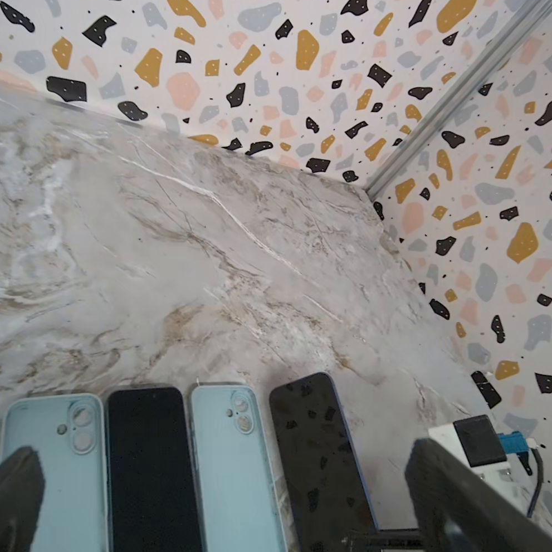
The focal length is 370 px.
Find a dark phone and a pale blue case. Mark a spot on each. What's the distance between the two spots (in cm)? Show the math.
Dark phone: pixel (151, 472), depth ≈ 31.1 cm
Pale blue case: pixel (240, 511), depth ≈ 33.0 cm
Difference across the image ≈ 8.6 cm
Depth difference = 33.0 - 31.1 = 1.9 cm
Straight-line distance = √(difference across the image² + depth difference²) = √(8.6² + 1.9²) = 8.8 cm
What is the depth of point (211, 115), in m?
0.66
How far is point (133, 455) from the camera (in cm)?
31.2
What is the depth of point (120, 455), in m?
0.31
